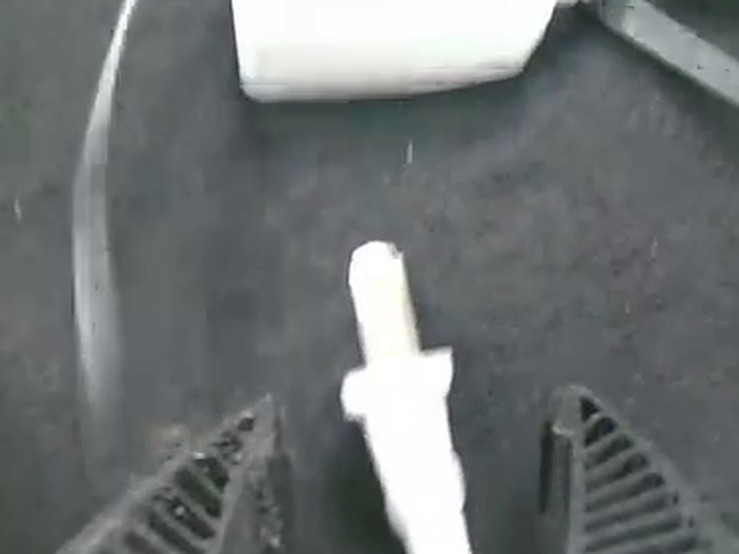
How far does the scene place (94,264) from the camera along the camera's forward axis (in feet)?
0.453

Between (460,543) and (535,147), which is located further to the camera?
(535,147)

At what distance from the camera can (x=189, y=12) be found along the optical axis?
14.9 centimetres

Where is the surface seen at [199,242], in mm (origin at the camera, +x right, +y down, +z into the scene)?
(-27, -5, 140)

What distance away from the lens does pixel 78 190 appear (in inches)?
5.53

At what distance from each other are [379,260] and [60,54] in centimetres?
6.1

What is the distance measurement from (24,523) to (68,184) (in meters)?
0.051

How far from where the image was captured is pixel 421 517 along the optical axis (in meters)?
0.125

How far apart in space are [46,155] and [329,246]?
46mm

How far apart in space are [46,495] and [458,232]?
0.074m

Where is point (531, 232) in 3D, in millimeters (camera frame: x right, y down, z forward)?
(26, -7, 146)

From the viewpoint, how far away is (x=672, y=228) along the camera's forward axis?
0.148 m

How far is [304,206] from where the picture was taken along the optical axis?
143mm

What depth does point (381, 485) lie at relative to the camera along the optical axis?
0.133 metres

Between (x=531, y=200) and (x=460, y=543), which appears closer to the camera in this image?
(x=460, y=543)

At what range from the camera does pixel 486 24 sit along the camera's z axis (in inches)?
5.45

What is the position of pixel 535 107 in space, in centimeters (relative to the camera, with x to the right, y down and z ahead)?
(2.8, -2.8, 15.1)

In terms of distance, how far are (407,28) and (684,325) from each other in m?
0.064

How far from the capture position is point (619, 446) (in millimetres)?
115
